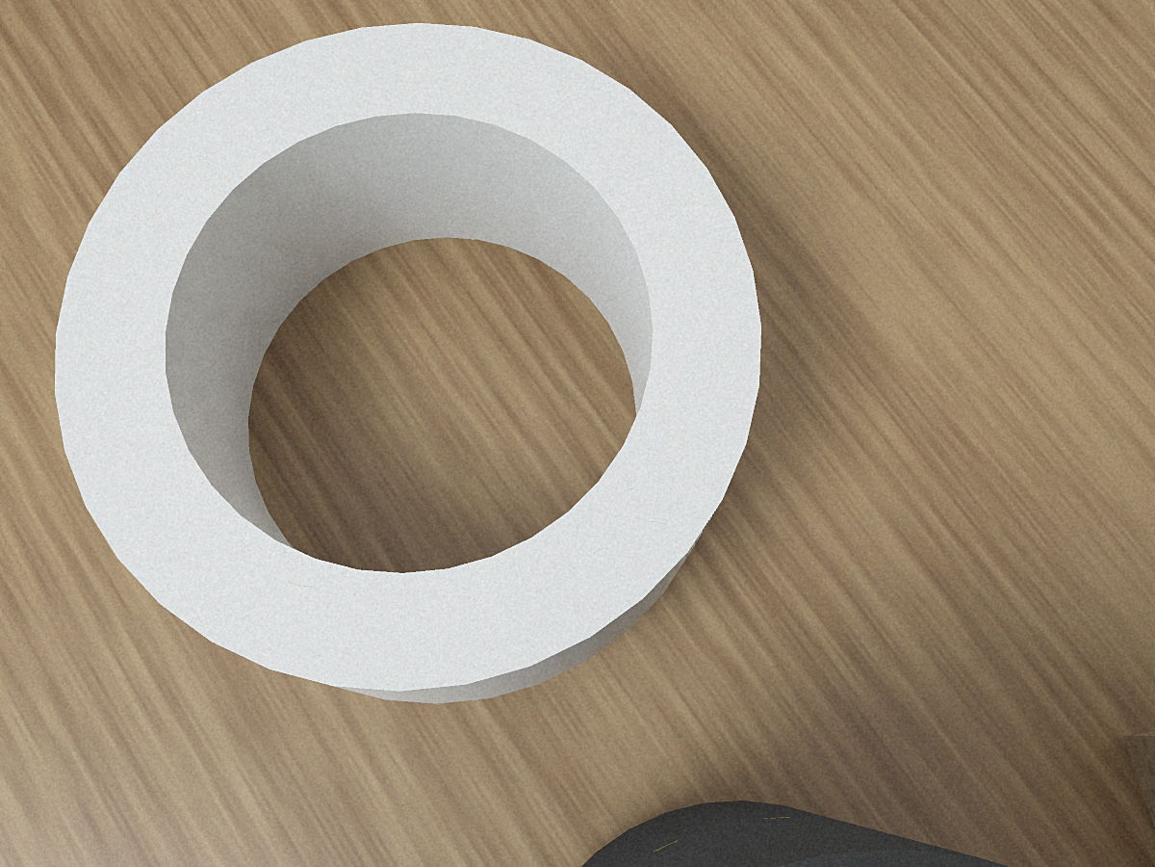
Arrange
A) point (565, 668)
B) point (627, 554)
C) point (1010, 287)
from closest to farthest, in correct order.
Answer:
point (627, 554)
point (565, 668)
point (1010, 287)

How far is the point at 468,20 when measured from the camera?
0.821ft

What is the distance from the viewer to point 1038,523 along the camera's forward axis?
0.222 m

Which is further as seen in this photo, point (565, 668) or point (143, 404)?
point (565, 668)

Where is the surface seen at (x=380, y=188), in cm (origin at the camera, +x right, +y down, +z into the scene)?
(-3.6, -4.5, 21.3)

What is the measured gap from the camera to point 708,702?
21.3cm

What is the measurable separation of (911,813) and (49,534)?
16.8cm

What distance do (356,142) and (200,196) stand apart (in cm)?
2.8

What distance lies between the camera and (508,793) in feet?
0.683

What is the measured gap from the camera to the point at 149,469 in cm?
17.4

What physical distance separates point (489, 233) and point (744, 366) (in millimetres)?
75

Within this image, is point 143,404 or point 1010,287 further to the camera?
point 1010,287

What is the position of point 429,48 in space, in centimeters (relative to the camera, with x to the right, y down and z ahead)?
(-2.5, -6.4, 19.4)

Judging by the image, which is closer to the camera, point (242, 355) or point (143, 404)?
point (143, 404)

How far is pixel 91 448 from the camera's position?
17.5 cm

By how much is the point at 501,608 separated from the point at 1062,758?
0.113 meters

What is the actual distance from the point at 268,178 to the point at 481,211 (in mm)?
45

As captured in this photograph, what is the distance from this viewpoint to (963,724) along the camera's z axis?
0.212 metres

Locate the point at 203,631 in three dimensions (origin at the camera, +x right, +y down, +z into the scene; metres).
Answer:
(-0.054, 0.029, 0.168)

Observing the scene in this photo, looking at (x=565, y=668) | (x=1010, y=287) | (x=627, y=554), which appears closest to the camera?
(x=627, y=554)

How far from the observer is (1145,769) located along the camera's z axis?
0.205 m

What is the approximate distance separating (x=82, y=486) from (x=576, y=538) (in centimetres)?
7.5

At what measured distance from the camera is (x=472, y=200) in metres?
0.220
